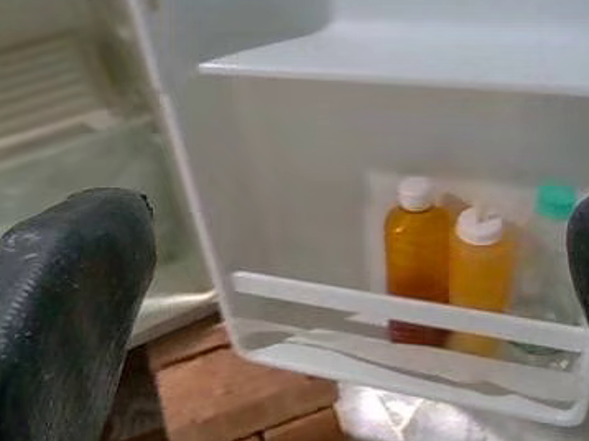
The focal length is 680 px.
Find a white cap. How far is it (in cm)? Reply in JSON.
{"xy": [479, 231], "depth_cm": 56.9}
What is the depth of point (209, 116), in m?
0.547
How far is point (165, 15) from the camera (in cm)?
49.1
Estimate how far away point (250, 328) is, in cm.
70.0
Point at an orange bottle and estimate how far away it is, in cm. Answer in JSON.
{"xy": [418, 227], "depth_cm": 59.8}
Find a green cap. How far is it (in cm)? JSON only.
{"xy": [556, 198], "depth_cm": 52.4}
